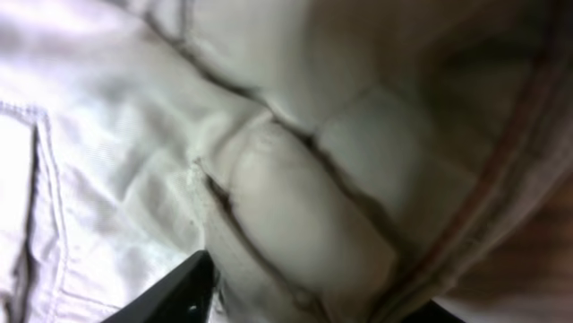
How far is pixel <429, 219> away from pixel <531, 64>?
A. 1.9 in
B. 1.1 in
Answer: A.
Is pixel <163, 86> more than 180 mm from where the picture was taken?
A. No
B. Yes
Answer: A.
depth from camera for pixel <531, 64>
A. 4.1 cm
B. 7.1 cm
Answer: B.
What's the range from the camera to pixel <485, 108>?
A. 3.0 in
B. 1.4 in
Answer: A.
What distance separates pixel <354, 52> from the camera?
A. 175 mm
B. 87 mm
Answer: B.
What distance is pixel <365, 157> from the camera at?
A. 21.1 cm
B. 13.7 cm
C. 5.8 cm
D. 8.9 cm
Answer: D.
